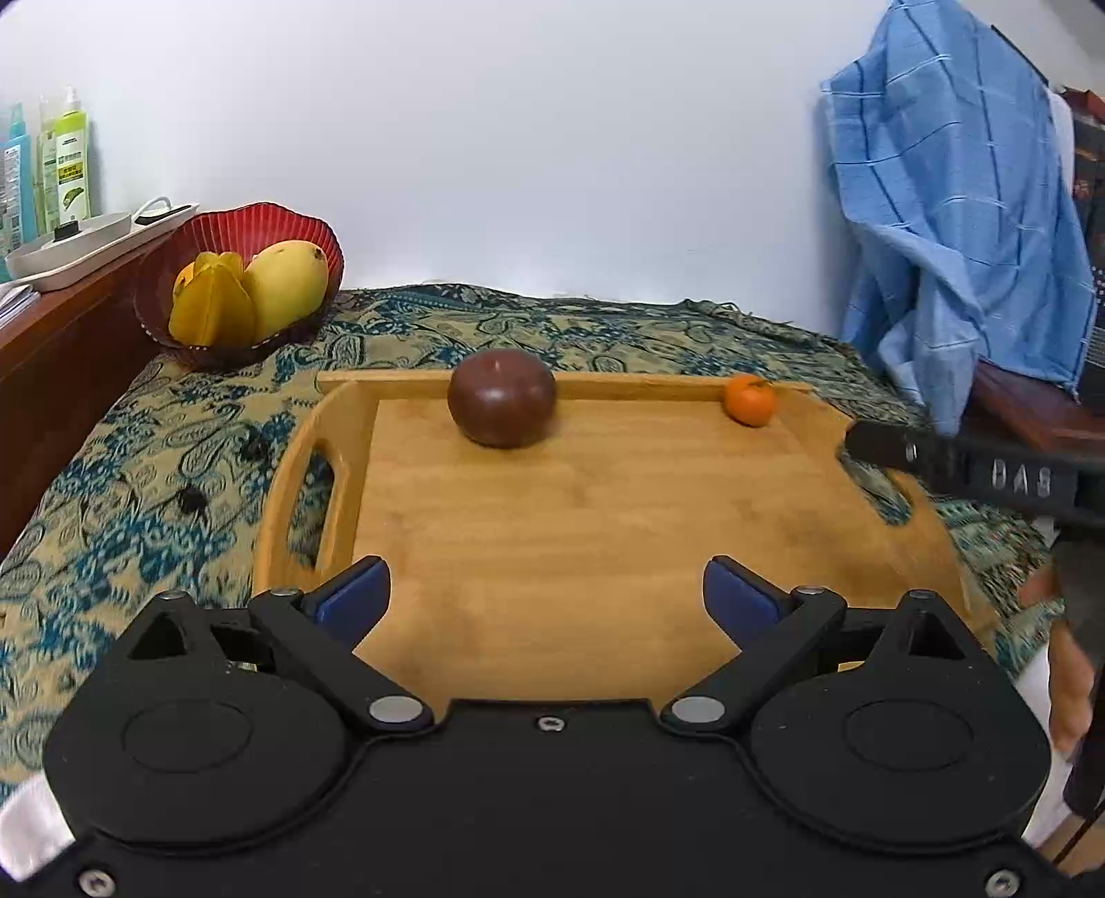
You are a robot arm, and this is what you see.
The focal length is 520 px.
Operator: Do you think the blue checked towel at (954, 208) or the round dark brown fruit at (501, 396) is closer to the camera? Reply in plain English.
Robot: Of the blue checked towel at (954, 208) and the round dark brown fruit at (501, 396), nearest the camera position is the round dark brown fruit.
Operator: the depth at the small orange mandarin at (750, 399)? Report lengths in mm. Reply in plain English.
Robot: The distance from the camera to the small orange mandarin at (750, 399) is 344 millimeters.
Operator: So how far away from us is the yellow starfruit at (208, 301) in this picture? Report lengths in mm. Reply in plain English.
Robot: Measured from the camera, the yellow starfruit at (208, 301) is 330 millimeters away.
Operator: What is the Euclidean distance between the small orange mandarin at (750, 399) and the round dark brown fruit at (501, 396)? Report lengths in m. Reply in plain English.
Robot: The distance of the small orange mandarin at (750, 399) from the round dark brown fruit at (501, 396) is about 0.178 meters.
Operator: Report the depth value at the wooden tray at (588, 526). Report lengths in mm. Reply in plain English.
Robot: From where the picture was taken, the wooden tray at (588, 526) is about 261 millimeters away.
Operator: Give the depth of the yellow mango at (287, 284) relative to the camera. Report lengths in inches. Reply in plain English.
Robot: The yellow mango at (287, 284) lies at roughly 15.0 inches from the camera.
